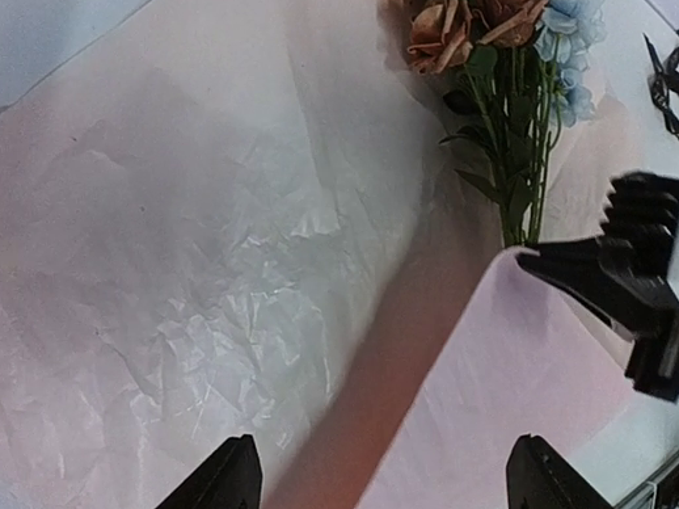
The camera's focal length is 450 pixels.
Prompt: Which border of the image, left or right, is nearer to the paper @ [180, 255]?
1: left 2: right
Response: 1

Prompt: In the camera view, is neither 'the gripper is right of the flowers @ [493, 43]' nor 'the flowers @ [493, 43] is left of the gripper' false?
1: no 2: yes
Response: 1

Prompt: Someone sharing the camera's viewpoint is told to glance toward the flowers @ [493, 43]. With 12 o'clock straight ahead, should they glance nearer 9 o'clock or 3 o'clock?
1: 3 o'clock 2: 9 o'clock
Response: 1

